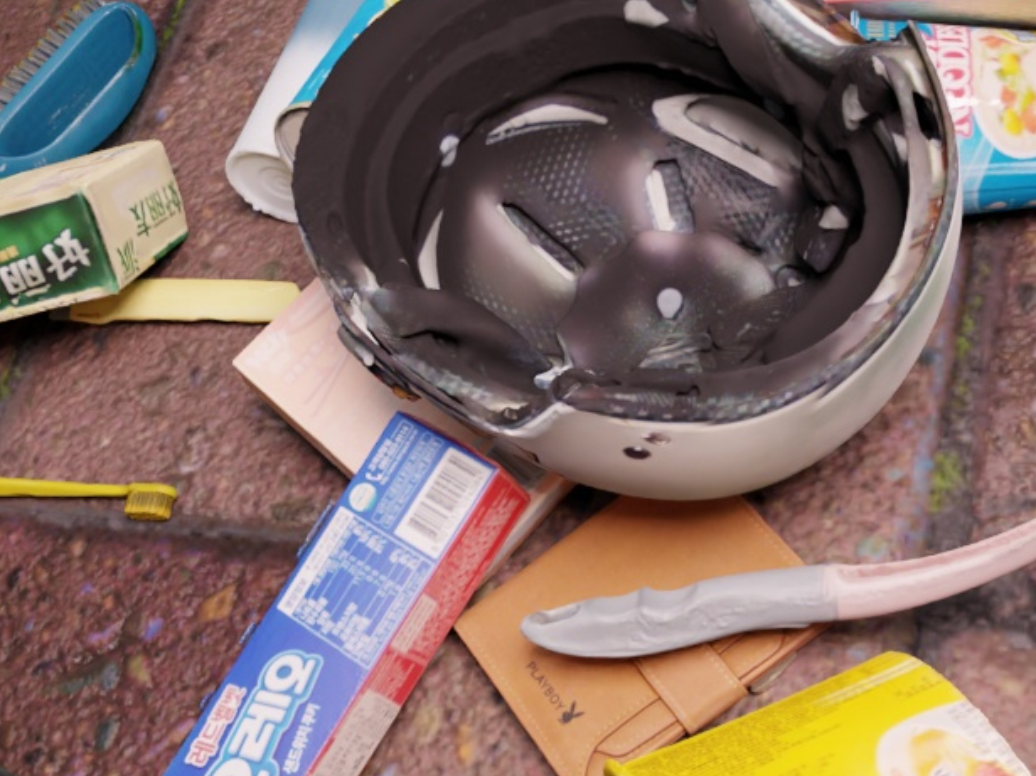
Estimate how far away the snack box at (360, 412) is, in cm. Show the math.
Endpoints: (264, 327), (527, 538)
Physical size ≈ 15.4 cm
Size in pixels = √((527 - 264)² + (538 - 327)²) = 337 px
Focal length ≈ 1550 px
Depth = focal length × physical size / size in pixels = 1550 × 15.4 / 337 = 70.8 cm
